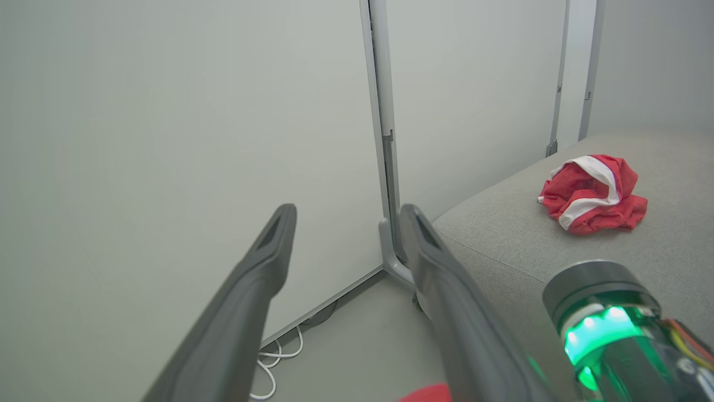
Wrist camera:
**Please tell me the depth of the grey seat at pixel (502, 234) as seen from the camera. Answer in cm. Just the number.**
50.6

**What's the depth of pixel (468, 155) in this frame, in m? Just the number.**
1.020

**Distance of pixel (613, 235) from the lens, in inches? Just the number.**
17.0

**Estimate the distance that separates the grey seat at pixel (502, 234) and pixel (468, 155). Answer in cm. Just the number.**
57.7

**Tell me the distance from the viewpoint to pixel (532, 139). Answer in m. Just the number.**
1.276

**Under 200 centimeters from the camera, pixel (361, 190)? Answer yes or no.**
yes

